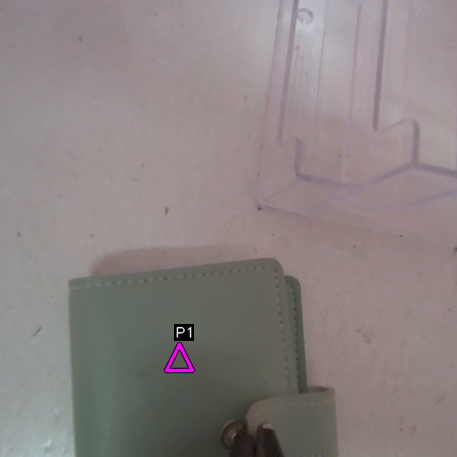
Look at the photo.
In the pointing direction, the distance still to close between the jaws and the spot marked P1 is 0.7 in.
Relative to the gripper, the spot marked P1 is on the left.
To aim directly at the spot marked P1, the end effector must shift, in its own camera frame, up.
